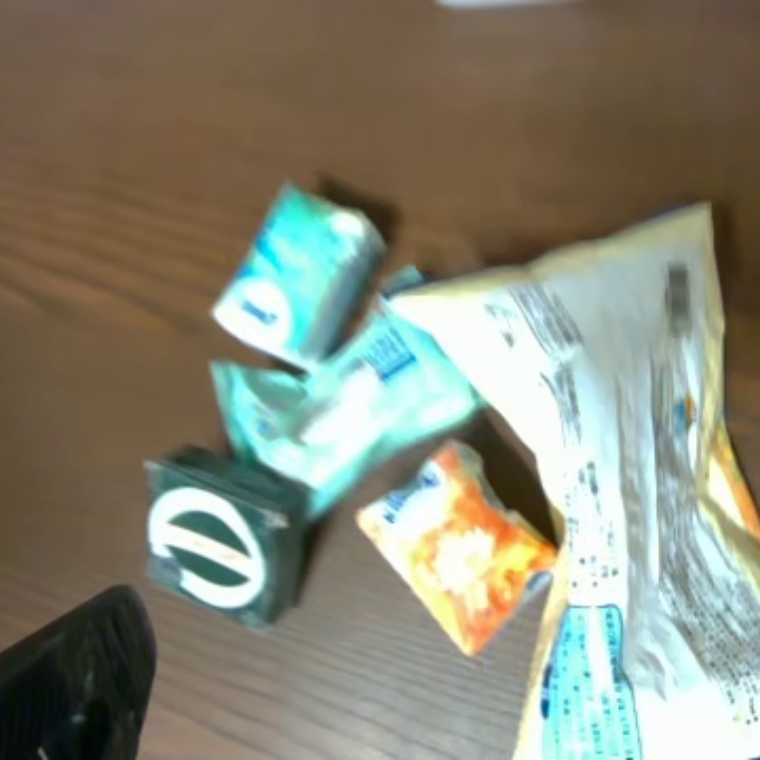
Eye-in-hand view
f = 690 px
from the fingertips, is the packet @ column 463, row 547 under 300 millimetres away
Yes.
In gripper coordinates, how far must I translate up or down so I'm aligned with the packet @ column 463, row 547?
93 millimetres down.
